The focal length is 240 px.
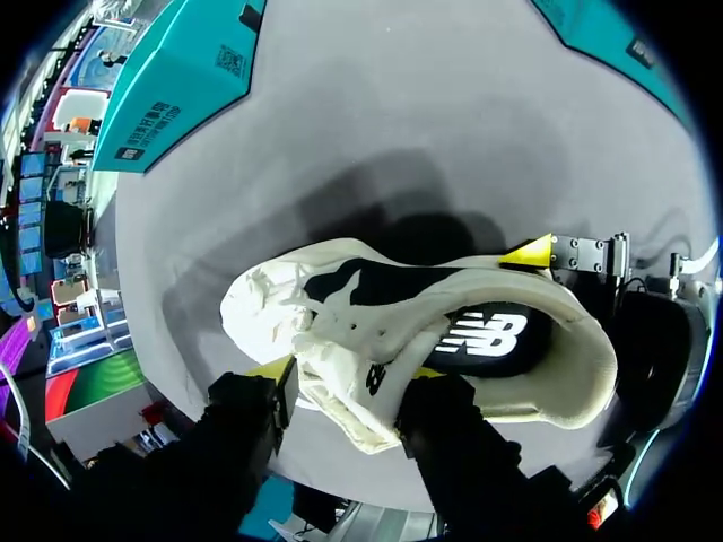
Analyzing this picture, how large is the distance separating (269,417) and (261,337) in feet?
0.348

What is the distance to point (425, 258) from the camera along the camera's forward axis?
17.7cm

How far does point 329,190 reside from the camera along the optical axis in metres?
0.197

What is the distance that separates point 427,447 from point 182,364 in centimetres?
49.5

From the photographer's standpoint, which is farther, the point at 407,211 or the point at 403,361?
the point at 407,211

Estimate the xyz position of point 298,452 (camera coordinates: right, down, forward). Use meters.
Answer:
(-0.080, 0.272, 0.274)

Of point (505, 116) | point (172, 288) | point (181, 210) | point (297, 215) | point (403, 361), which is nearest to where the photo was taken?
point (403, 361)

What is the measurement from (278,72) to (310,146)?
0.405 feet

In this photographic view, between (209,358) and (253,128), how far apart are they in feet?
1.093

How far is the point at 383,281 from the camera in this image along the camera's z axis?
12.7cm

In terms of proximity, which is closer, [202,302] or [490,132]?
[490,132]

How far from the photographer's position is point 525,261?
0.388 ft

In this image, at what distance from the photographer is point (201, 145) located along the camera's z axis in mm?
255

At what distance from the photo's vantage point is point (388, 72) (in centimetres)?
16.0

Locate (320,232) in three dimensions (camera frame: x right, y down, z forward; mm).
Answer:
(-28, -33, 206)

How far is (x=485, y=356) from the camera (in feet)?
0.426

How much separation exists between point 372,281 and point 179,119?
342mm

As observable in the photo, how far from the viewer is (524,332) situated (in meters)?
0.118

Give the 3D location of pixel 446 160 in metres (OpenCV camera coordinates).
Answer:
(0.072, -0.084, 0.159)

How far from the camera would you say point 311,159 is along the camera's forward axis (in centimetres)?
19.9

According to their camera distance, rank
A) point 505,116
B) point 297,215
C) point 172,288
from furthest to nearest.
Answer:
point 172,288 → point 297,215 → point 505,116

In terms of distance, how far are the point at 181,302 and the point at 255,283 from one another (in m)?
0.264

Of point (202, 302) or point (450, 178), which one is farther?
point (202, 302)
